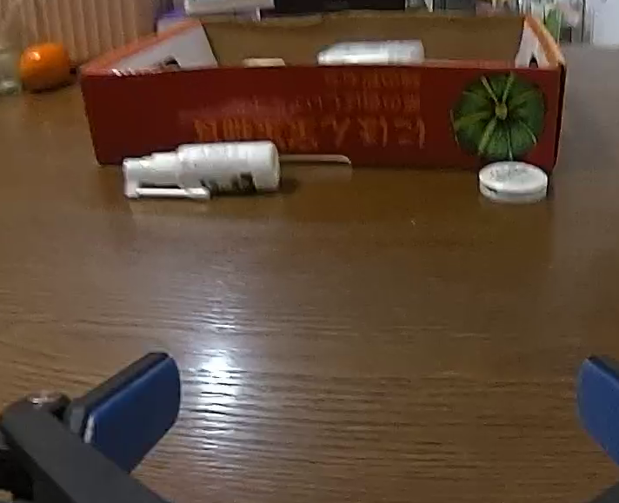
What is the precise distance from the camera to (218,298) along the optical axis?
287 mm

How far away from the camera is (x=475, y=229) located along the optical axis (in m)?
0.326

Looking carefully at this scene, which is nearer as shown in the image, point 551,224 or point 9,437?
point 9,437

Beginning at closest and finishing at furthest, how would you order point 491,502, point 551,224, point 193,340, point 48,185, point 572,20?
point 491,502 → point 193,340 → point 551,224 → point 48,185 → point 572,20

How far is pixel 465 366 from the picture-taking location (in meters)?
0.232

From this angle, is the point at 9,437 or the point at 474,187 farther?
the point at 474,187

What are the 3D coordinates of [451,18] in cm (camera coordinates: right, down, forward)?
(12.6, -21.1, 54.9)

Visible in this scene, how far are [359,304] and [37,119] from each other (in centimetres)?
46.0

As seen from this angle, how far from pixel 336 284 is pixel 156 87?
0.673 ft

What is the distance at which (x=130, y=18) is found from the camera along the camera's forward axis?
0.721 m

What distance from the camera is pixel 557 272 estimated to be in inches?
11.11

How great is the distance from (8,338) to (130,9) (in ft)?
1.835

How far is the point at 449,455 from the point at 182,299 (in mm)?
144

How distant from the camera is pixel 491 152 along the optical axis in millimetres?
383

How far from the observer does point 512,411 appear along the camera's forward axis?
20.7cm

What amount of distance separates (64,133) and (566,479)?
1.619 feet

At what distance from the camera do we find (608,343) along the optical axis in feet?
0.763

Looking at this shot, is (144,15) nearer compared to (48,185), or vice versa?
(48,185)

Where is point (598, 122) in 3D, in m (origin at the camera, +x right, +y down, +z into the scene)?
(0.227, -0.100, 0.467)

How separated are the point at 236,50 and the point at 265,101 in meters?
0.242

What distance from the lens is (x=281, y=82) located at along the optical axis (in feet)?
1.279

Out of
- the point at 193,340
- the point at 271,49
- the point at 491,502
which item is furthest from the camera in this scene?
the point at 271,49

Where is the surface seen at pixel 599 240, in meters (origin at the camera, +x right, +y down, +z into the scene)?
(0.146, -0.004, 0.305)
